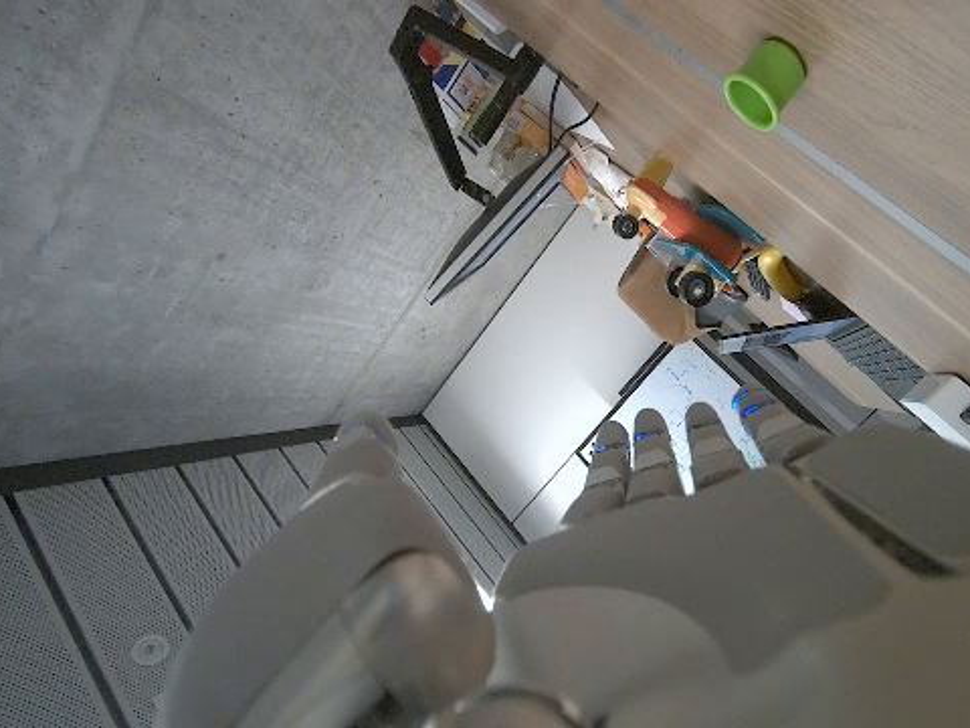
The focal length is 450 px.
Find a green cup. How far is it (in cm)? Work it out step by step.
Position in the image: (760, 87)
Opposite edges: (746, 61), (787, 102)
Span in pixels = sqrt((787 - 746)**2 + (102 - 61)**2) = 58 px
Physical span ~ 4.0 cm
Distance from the camera = focal length * physical span / span in pixels = 450 * 4.0 / 58 = 31.0 cm
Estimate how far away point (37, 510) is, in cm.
118.6
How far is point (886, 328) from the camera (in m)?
0.56
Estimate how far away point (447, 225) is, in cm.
188.8
